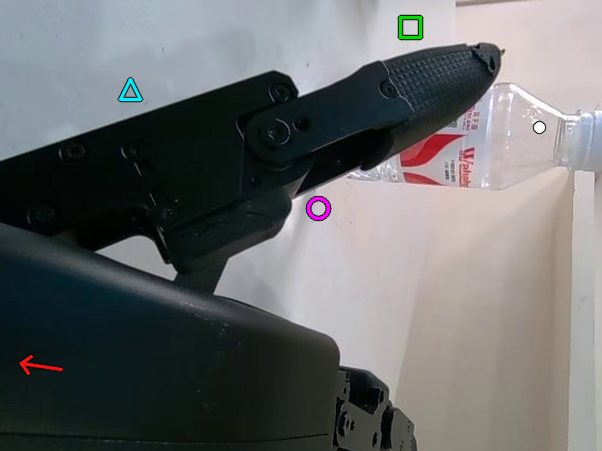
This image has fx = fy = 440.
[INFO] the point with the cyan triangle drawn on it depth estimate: 16 cm
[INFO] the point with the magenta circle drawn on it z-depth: 32 cm
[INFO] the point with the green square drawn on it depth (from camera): 50 cm
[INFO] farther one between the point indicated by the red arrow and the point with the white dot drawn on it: the point with the white dot drawn on it
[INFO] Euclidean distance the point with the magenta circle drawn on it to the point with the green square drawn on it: 31 cm
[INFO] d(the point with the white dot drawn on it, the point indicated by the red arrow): 26 cm
